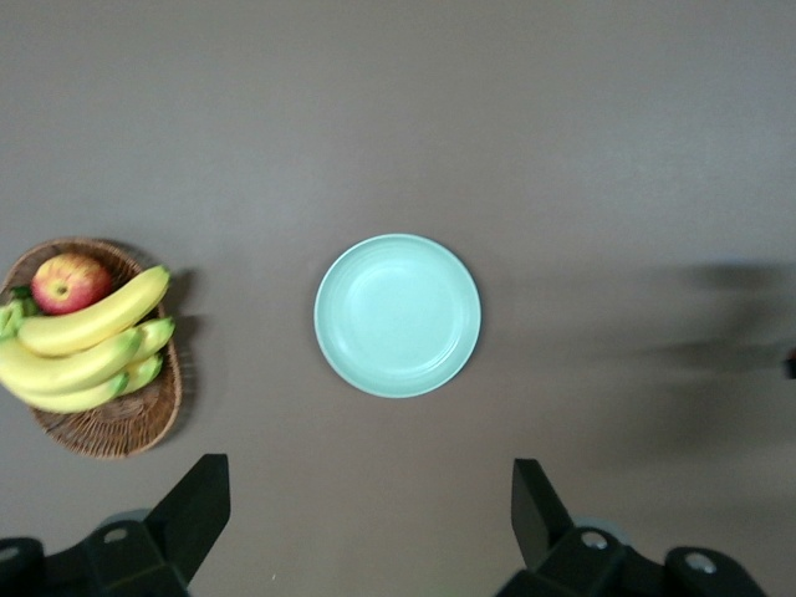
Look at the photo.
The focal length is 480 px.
| closest to lens, the glossy red-yellow apple or the brown woven wicker basket | The glossy red-yellow apple |
| the plate near column 396, row 301 width | 0.200 metres |
| camera range to the plate near column 396, row 301 | 0.598 metres |
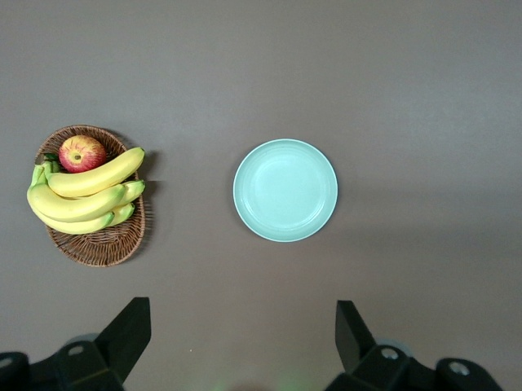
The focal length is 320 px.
| closest to lens, the brown woven wicker basket or the glossy red-yellow apple | The glossy red-yellow apple |
| camera range to the plate near column 285, row 181 | 0.622 metres |
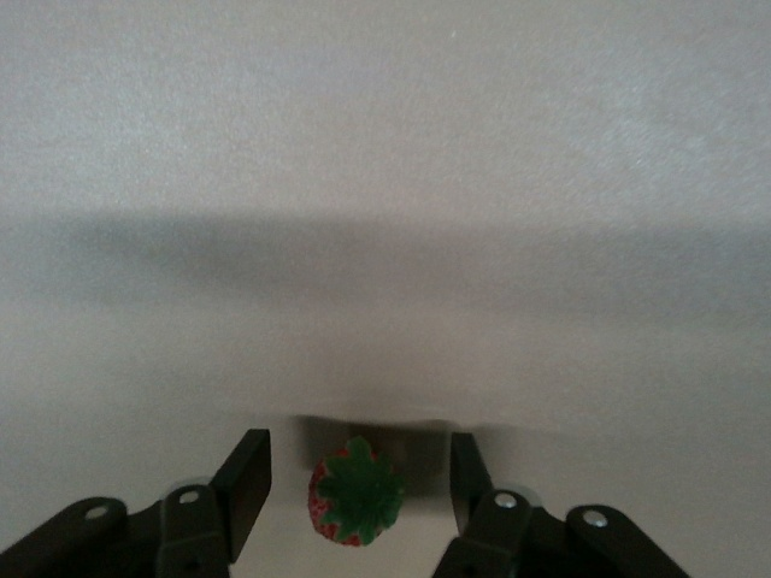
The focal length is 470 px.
| camera range to the strawberry | 0.141 metres |
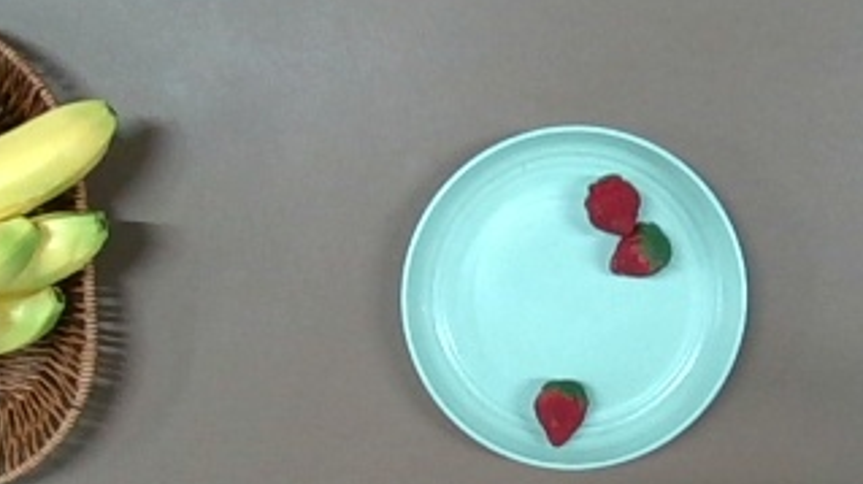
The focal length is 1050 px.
| camera range to the red strawberry near column 558, row 406 | 0.613 metres |
